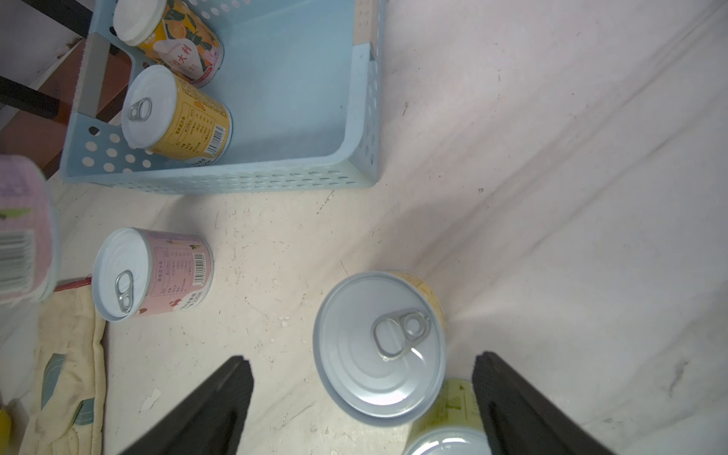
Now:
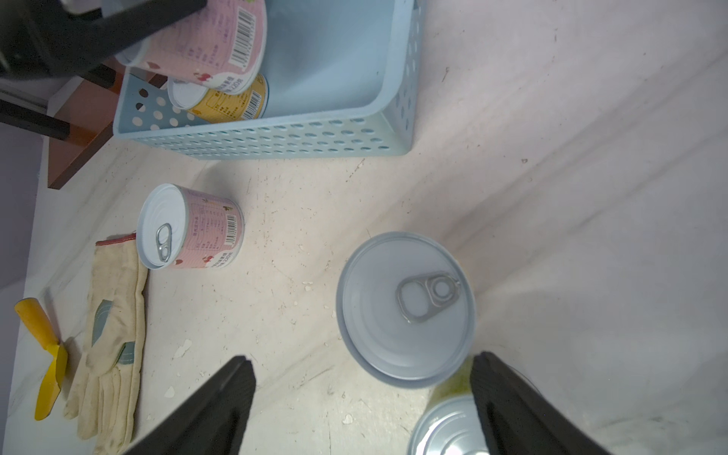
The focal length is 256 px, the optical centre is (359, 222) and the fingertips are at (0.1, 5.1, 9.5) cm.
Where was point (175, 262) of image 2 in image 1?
[138, 312]
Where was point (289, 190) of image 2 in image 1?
[259, 223]
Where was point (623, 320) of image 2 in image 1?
[575, 334]
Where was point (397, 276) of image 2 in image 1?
[371, 315]
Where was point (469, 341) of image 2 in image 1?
[441, 372]
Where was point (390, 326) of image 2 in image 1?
[367, 365]
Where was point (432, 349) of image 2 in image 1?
[408, 385]
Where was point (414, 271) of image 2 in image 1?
[387, 309]
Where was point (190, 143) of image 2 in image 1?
[150, 183]
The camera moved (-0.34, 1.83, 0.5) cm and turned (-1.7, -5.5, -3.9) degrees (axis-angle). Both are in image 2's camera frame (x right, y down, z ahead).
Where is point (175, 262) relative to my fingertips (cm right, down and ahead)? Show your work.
In image 1: (138, 312)
Lens distortion: small, but non-square pixels can throw off triangulation
Depth: about 23.0 cm
Right of the camera: about -16.6 cm
Down from the camera: about 3.4 cm
From the fingertips = (right, down, depth) - fingertips = (-16.6, 3.4, 23.0) - (0.1, 5.1, 9.5) = (-16.7, -1.7, 13.5) cm
If I closed now, would that point be between the fingertips? no
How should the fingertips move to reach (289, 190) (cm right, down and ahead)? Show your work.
In image 1: (259, 223)
Lens distortion: small, but non-square pixels can throw off triangulation
Depth: about 26.0 cm
Right of the camera: about -7.1 cm
Down from the camera: about -3.1 cm
From the fingertips = (right, down, depth) - fingertips = (-7.1, -3.1, 26.0) - (0.1, 5.1, 9.5) = (-7.2, -8.2, 16.5) cm
If I closed now, would that point be between the fingertips? no
